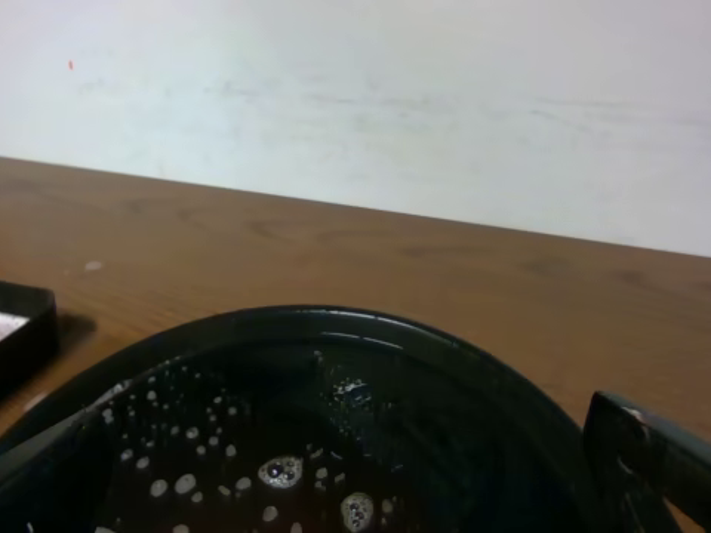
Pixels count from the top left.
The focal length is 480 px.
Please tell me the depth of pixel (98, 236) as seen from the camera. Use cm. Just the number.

56.1

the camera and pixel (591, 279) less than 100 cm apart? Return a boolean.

true

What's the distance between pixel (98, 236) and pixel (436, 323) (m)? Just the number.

0.411

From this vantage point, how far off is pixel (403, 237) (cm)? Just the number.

58.3

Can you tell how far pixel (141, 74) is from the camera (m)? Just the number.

0.660

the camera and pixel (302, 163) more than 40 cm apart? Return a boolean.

true

